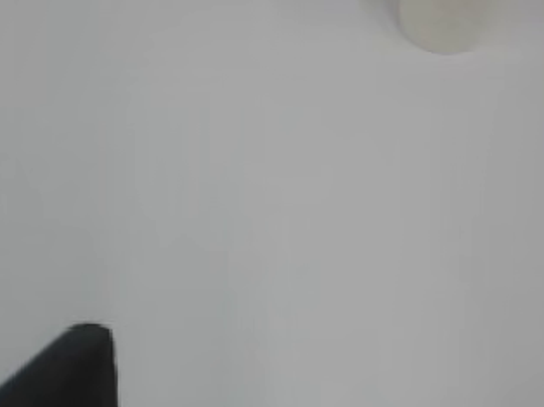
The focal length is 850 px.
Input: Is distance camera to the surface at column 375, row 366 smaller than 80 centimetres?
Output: Yes.
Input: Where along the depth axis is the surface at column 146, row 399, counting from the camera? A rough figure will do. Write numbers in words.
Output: Thirty-six centimetres.
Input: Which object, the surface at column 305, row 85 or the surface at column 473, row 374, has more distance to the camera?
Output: The surface at column 305, row 85.
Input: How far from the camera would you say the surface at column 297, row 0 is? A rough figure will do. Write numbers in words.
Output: Fifty-one centimetres.
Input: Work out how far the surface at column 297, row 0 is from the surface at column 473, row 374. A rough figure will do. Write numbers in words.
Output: Twenty-five centimetres.
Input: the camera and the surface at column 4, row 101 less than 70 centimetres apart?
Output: Yes.
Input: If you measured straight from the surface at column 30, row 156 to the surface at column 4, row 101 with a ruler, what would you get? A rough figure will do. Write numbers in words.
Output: Four centimetres.
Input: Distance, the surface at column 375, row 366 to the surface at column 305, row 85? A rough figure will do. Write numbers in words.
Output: Seventeen centimetres.
